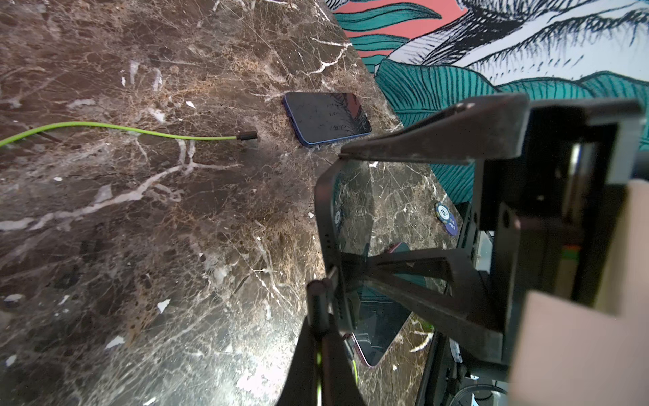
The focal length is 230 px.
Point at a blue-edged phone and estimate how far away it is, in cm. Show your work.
Pixel: (328, 117)
Edge pixels: (322, 92), (332, 142)
Size in the image = √((332 − 322)² + (142 − 92)²) = 51 px
Actual size ≈ 7.5 cm
Distance from the camera = focal length × actual size / size in the image = 230 × 7.5 / 51 = 33.8 cm
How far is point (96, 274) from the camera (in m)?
0.145
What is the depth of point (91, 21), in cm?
19.0
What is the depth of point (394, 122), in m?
0.447
